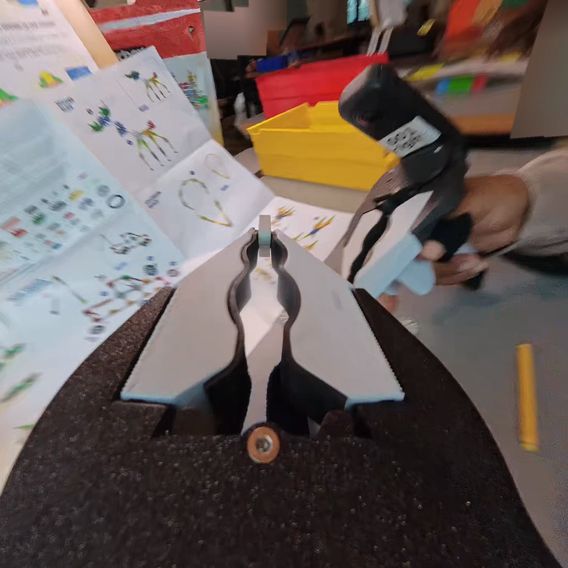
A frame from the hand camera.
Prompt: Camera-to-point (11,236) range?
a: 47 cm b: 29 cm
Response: b: 29 cm

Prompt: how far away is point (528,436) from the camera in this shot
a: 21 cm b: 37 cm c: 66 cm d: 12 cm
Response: a: 21 cm

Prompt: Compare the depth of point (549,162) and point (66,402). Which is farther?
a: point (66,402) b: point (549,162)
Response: b: point (549,162)

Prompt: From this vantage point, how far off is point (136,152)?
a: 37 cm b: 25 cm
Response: a: 37 cm

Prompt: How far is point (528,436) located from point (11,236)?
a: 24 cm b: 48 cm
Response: b: 48 cm

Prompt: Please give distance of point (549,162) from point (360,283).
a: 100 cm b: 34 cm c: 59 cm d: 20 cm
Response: d: 20 cm

